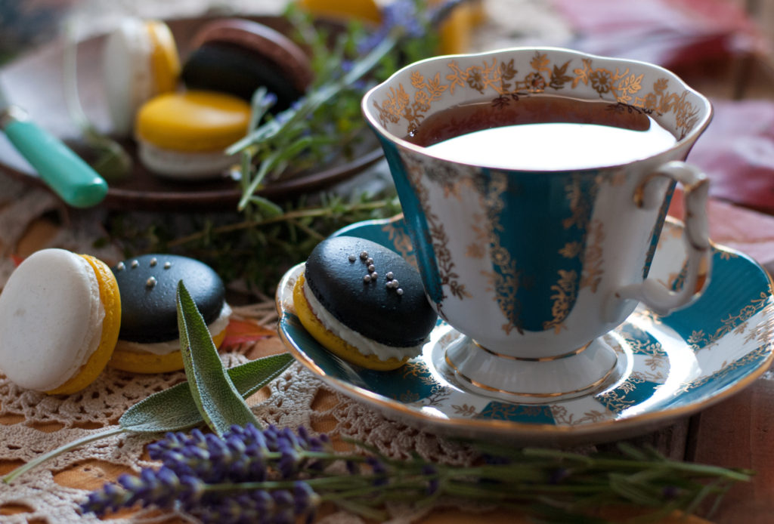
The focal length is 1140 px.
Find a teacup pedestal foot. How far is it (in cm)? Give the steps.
Pixel: (530, 371)
Opposite edges: (437, 365), (622, 372)
Size in the image = √((622 - 437)² + (372 - 365)²) = 185 px
True size ≈ 4.7 cm
Distance from the camera = focal length · true size / size in the image = 1140 · 4.7 / 185 = 29.0 cm
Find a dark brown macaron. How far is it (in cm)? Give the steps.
Pixel: (246, 60)
Opposite edges: (192, 51), (313, 74)
Size in the image = √((313 - 192)² + (74 - 51)²) = 123 px
True size ≈ 4.6 cm
Distance from the camera = focal length · true size / size in the image = 1140 · 4.6 / 123 = 42.6 cm
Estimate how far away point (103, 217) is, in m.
0.389
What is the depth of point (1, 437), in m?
0.280
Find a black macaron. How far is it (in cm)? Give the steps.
Pixel: (371, 291)
Opposite edges: (314, 251), (428, 332)
Size in the image = √((428 - 314)² + (332 - 251)²) = 140 px
True size ≈ 3.5 cm
Distance from the camera = focal length · true size / size in the image = 1140 · 3.5 / 140 = 28.5 cm
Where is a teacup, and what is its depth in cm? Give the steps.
Pixel: (542, 208)
Opposite edges: (514, 51), (573, 394)
Size in the image = √((573 - 514)² + (394 - 51)²) = 348 px
True size ≈ 8.4 cm
Distance from the camera = focal length · true size / size in the image = 1140 · 8.4 / 348 = 27.5 cm
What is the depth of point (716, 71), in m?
0.487
